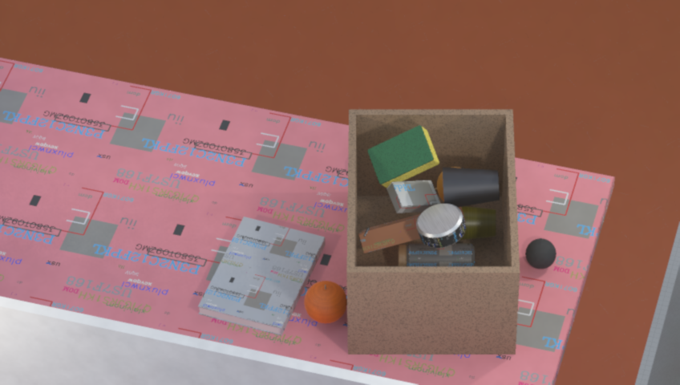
### So is the spot at pixel (477, 273) further from the camera than 2 m, would you say? True or false?
true

### how far away is the ball located at (540, 253) from the cup located at (470, 186)
I need it in m. Use a full sentence.
The Euclidean distance from the cup located at (470, 186) to the ball located at (540, 253) measures 0.20 m.

### Estimate the camera's range to the cup located at (470, 186). I need it in m. Use a full sentence.
Judging by eye, the cup located at (470, 186) is 5.11 m from the camera.

### Would you say the jar located at (436, 256) lies more than 9 m from where the camera is? True or false?
false

### Any idea how far the spot at pixel (387, 229) is from the jar located at (436, 256) in m? Use a full sentence.
The actual distance between the spot at pixel (387, 229) and the jar located at (436, 256) is close to 0.10 m.

